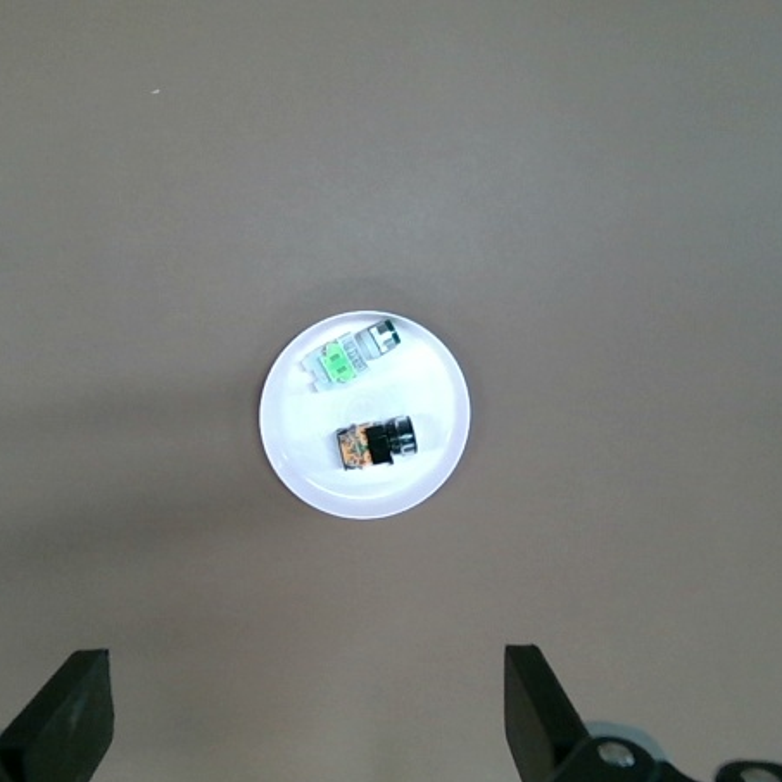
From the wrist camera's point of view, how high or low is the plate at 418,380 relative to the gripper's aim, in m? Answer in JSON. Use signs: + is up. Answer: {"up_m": 0.042}
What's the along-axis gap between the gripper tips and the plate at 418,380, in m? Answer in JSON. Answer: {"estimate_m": 0.439}
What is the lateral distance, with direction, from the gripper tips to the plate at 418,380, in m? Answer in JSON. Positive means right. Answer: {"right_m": 0.075}
